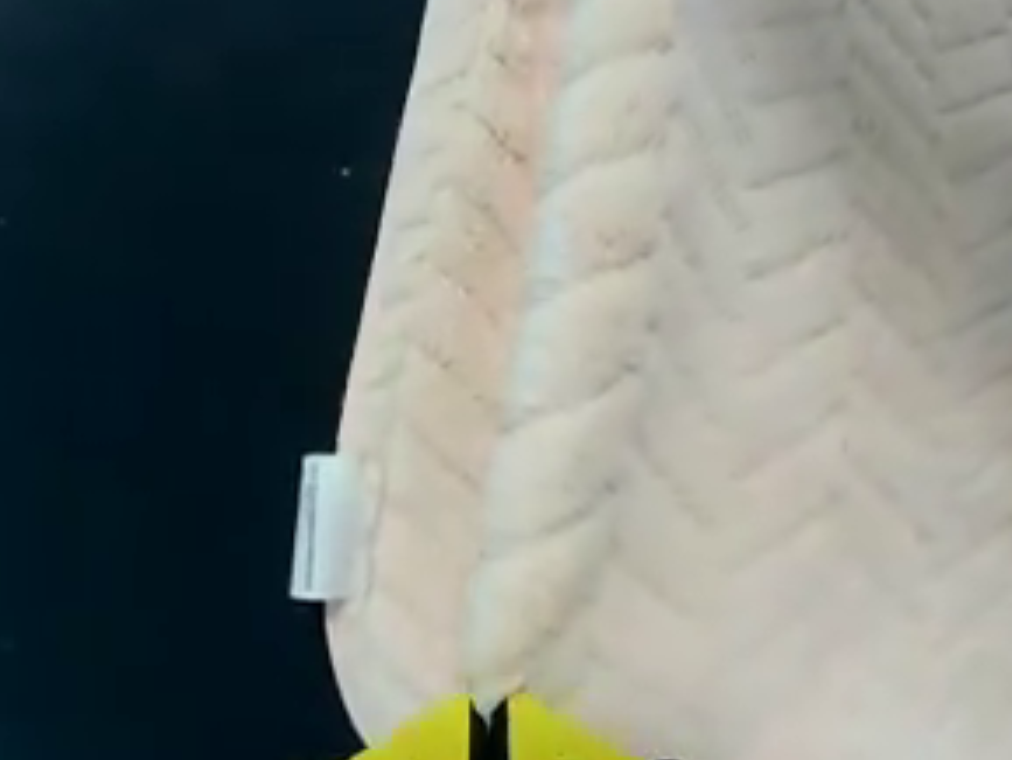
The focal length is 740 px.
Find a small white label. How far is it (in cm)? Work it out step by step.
Location: (330, 527)
Edge pixels: (318, 601), (323, 454)
Span in pixels = sqrt((323 - 318)^2 + (601 - 454)^2) = 147 px
Real span ≈ 3.2 cm
Distance from the camera = focal length * real span / span in pixels = 740 * 3.2 / 147 = 16.1 cm
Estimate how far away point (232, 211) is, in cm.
15.9
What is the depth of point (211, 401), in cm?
15.9
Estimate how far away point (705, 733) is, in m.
0.135
